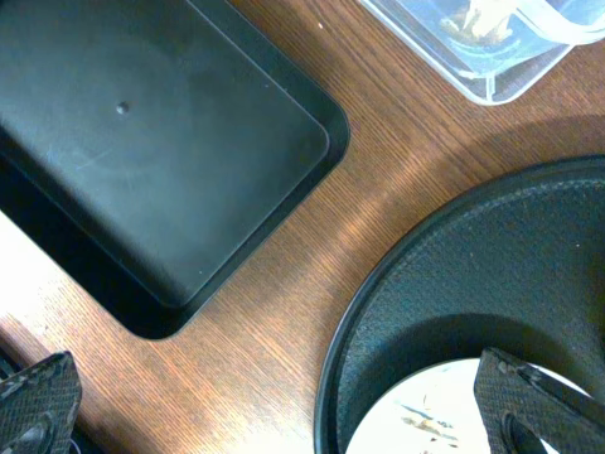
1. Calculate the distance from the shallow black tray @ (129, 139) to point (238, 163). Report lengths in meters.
0.078
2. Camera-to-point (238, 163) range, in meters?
0.277
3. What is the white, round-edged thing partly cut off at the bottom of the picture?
a plate
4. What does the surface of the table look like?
It is brown with a streaky wood grain running across it.
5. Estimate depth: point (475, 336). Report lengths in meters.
0.285
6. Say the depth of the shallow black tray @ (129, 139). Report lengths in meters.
0.276
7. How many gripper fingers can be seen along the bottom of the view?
There are two gripper fingers.
